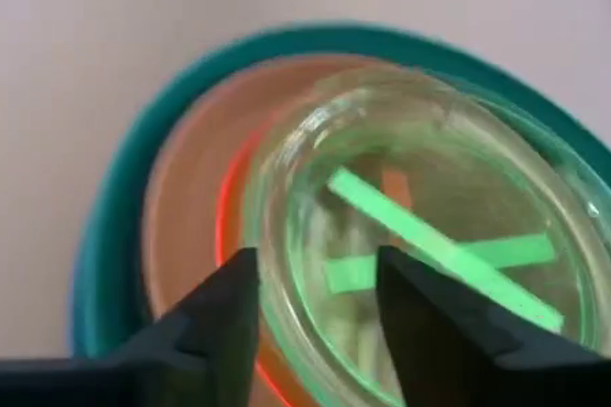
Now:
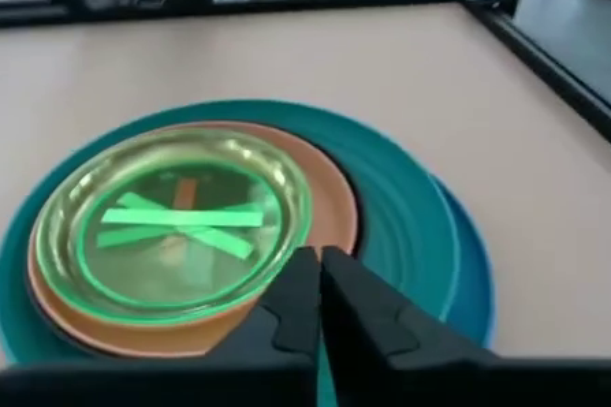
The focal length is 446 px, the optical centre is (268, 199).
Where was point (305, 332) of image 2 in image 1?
on the gripper
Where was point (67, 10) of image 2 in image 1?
out of view
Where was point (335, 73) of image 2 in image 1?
[480, 14]
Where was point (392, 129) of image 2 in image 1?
hidden
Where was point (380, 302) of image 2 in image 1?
on the gripper
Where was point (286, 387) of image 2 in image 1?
on the gripper
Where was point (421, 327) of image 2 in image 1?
on the gripper
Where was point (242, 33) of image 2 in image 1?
out of view
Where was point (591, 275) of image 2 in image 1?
out of view
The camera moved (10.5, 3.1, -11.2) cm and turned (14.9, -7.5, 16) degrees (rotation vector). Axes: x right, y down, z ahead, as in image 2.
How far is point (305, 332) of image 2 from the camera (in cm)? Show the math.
In image 1: it moves with the camera, so can't triangulate
Depth by eye: about 6.5 cm
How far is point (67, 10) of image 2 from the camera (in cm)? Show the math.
In image 1: out of view, so can't triangulate
Depth by eye: about 57.4 cm
